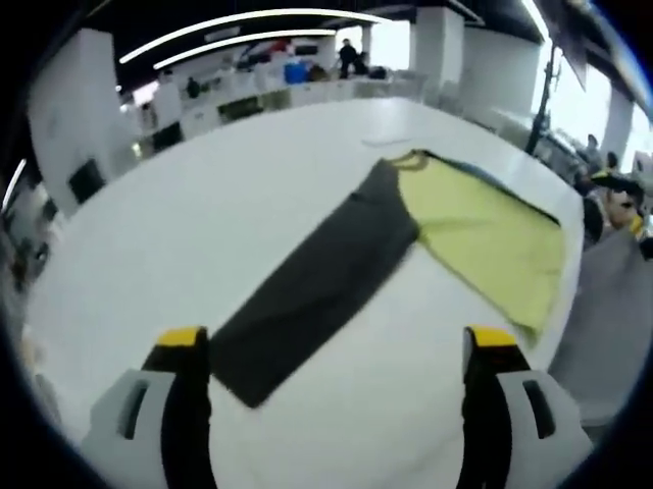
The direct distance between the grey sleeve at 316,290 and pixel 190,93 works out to 620.3 cm.
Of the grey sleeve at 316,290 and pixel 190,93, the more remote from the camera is pixel 190,93.
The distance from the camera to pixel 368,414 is 14.4 cm.
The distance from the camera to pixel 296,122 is 69.4 cm.
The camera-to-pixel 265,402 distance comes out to 15.1 cm.
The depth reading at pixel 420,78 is 209.2 cm.
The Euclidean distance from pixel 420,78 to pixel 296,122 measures 251.5 cm.
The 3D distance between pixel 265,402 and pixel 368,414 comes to 9.4 cm.
